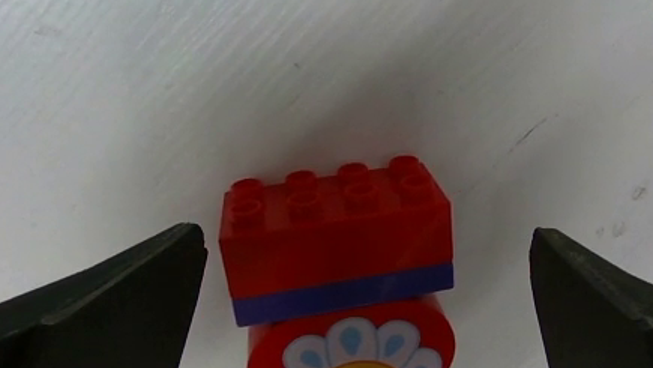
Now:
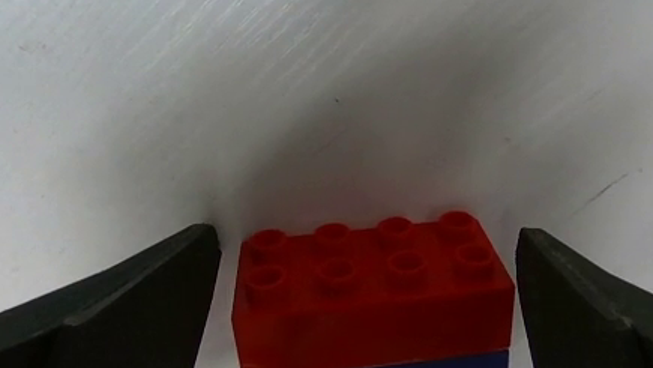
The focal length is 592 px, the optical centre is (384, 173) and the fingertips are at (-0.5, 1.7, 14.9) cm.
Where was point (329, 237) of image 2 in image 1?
[297, 179]
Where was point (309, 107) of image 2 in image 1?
[274, 72]
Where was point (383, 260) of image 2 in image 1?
[341, 190]
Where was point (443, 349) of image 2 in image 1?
[397, 262]
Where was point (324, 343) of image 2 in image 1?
[297, 260]
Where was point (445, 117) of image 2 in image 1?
[387, 76]
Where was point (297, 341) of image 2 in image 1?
[275, 259]
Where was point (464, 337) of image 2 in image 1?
[413, 251]
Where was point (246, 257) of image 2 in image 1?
[229, 203]
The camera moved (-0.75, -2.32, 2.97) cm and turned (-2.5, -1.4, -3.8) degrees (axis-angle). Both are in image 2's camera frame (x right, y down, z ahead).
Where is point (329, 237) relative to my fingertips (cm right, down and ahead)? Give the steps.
Match in image 1: (297, 179)
Lens distortion: small
Corrected for the turn = (297, 179) rotated by (2.5, 1.4, 3.8) degrees = (312, 148)
Shift in y = 148 - 237 = -89 px
Pixels from centre = 148 - 173 = -25 px
Depth = (focal length · move down - pixels from centre · move ahead) / shift = (592 · (-2.32) - (-25) · 2.97) / (-89) = (-1373.44 - (-74.25)) / (-89) = -1299.19 / (-89) = 14.6 cm
Right of the camera = (x - centre x) · depth / focal length = (329 - 384) · 14.6 / 592 = -1.4 cm
Down from the camera = (y - centre y) · depth / focal length = (237 - 173) · 14.6 / 592 = 1.6 cm
From the fingertips = (right, down, depth) - fingertips = (-1.4, 1.6, 14.6) - (-0.5, 1.7, 14.9) = (-0.9, -0.1, -0.3) cm
Between the fingers? yes
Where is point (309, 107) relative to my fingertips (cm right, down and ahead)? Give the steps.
Match in image 1: (274, 72)
Lens distortion: small
Corrected for the turn = (274, 72) rotated by (2.5, 1.4, 3.8) degrees = (296, 39)
Shift in y = 39 - 107 = -68 px
Pixels from centre = 39 - 173 = -134 px
Depth = (focal length · move down - pixels from centre · move ahead) / shift = (592 · (-2.32) - (-134) · 2.97) / (-68) = (-1373.44 - (-397.98)) / (-68) = -975.46 / (-68) = 14.3 cm
Right of the camera = (x - centre x) · depth / focal length = (309 - 384) · 14.3 / 592 = -1.8 cm
Down from the camera = (y - centre y) · depth / focal length = (107 - 173) · 14.3 / 592 = -1.6 cm
From the fingertips = (right, down, depth) - fingertips = (-1.8, -1.6, 14.3) - (-0.5, 1.7, 14.9) = (-1.3, -3.3, -0.6) cm
Between the fingers? no
